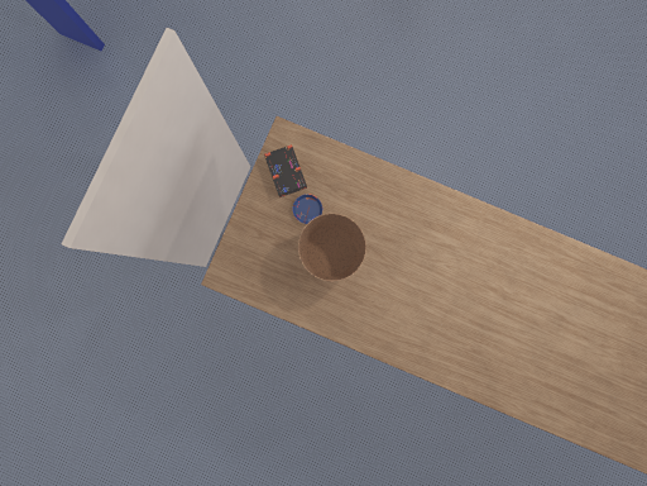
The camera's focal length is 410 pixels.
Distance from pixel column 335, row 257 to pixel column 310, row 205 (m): 0.156
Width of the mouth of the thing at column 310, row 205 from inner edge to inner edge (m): 0.078
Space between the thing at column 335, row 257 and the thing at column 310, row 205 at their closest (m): 0.016
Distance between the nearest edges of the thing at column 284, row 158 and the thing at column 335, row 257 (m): 0.106
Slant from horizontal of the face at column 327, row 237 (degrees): 0
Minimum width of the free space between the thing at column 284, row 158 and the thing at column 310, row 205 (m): 0.016
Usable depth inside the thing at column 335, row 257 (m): 0.122
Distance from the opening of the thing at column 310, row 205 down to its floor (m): 0.010
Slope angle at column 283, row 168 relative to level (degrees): 0
